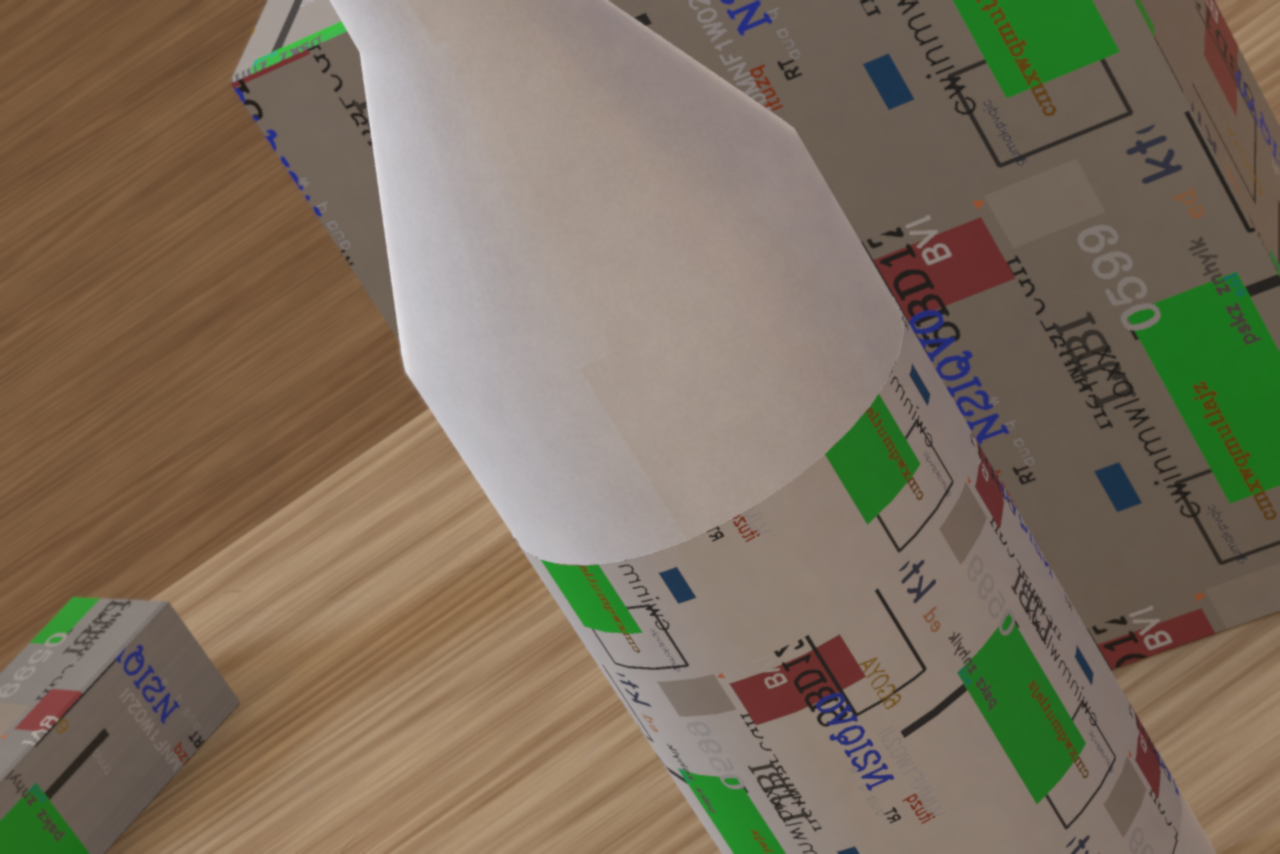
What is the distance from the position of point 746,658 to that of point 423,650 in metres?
0.35

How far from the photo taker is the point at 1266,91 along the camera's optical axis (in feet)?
3.27

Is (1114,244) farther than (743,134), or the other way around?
(1114,244)

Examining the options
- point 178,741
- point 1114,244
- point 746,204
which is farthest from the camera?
point 178,741

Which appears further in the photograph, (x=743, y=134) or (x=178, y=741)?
(x=178, y=741)

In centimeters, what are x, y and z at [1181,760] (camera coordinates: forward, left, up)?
(78.3, -10.8, -6.7)

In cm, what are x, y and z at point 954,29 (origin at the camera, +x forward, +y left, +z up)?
(74.3, -6.0, 7.5)

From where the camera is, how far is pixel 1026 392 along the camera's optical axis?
0.79 m

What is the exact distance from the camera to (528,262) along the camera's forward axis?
61.6cm

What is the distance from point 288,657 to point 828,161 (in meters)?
0.31

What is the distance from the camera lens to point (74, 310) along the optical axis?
10.342ft

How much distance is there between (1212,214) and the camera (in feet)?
2.48

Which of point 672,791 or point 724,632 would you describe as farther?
point 672,791

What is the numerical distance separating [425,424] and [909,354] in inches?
17.76

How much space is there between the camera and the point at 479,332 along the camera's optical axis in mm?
624

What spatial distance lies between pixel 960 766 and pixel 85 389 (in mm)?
2395

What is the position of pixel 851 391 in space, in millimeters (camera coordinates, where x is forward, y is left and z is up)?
(635, -34, 6)

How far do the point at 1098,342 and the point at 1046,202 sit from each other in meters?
0.03

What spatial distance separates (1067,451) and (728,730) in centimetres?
16.1

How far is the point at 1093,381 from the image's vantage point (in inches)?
30.79

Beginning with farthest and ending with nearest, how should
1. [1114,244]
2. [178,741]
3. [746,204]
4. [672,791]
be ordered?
1. [178,741]
2. [672,791]
3. [1114,244]
4. [746,204]

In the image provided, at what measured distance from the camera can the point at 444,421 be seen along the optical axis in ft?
2.11

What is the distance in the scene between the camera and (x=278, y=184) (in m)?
3.15
